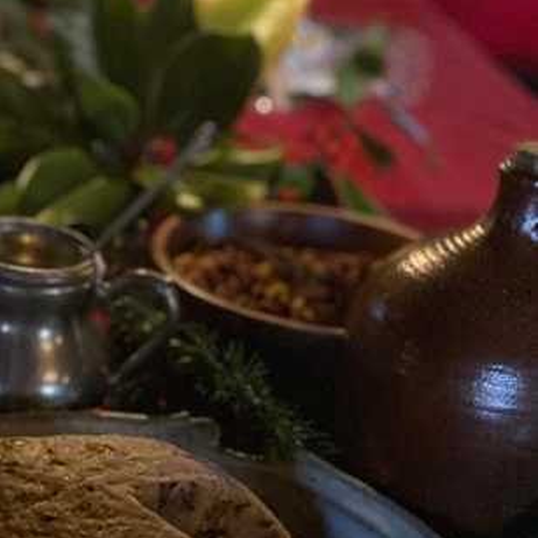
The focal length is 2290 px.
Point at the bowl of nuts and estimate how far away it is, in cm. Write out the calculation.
Position in the image: (276, 270)
Edges: (156, 263), (409, 242)
Span in pixels = √((409 - 156)² + (263 - 242)²) = 254 px
Actual span ≈ 13.4 cm
Depth = focal length × actual span / span in pixels = 2290 × 13.4 / 254 = 120.8 cm
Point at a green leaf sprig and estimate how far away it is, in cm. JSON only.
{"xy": [121, 95], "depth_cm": 133.2}
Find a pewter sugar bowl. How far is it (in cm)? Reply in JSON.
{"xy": [16, 316], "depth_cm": 109.1}
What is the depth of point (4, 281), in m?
1.083
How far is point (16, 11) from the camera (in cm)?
150.3
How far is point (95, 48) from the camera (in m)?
1.370
